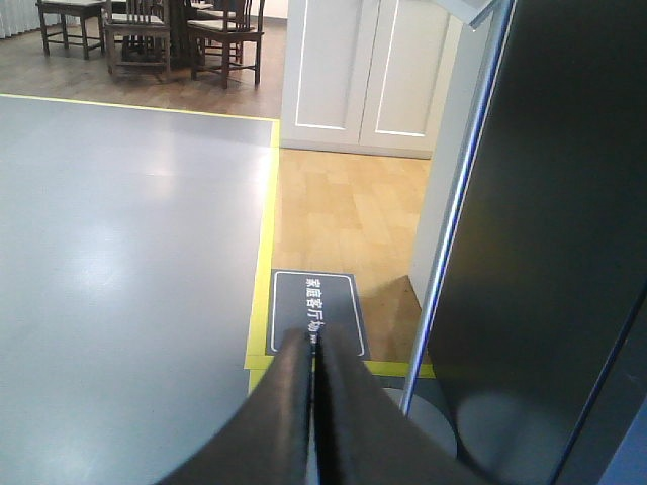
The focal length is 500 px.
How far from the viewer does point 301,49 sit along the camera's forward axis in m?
2.811

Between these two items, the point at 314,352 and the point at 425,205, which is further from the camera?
the point at 425,205

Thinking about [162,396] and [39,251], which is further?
[39,251]

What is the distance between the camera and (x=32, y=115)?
3.096 metres

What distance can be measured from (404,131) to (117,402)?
229.0 cm

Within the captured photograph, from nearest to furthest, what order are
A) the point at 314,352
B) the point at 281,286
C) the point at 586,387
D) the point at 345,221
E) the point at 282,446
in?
the point at 282,446 → the point at 314,352 → the point at 586,387 → the point at 281,286 → the point at 345,221

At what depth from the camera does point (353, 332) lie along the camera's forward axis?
1548mm

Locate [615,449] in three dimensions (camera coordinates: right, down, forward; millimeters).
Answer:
(392, 294, 650)

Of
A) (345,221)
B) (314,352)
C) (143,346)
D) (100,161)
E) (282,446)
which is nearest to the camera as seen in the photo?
(282,446)

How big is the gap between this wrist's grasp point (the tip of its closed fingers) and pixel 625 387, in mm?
675

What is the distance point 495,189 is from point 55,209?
1.763 meters

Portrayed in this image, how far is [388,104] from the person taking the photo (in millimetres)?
2940

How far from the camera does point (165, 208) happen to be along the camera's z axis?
217.8 cm

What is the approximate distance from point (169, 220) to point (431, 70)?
1.717 m

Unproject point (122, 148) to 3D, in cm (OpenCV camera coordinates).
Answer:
(-104.6, -41.0, 277.4)

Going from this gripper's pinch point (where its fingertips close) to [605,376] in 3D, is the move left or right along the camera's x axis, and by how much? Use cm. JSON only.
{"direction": "right", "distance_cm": 39.1}

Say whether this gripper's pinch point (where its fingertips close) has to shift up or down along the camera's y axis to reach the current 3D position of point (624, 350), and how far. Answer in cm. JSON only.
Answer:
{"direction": "down", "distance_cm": 13.3}

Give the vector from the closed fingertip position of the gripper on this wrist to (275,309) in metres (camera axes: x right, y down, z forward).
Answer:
(-0.119, 0.254, 1.499)

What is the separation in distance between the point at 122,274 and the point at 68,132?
5.101 ft

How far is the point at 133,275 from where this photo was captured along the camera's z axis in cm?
171.7

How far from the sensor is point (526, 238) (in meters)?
0.928

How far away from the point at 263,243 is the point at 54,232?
0.792m

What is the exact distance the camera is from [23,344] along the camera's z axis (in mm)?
1384

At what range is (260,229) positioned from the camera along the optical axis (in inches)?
82.06

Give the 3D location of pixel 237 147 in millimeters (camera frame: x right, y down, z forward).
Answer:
(-445, -446, 2961)

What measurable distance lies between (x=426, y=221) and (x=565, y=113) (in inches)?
39.03

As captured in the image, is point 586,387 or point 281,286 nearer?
point 586,387
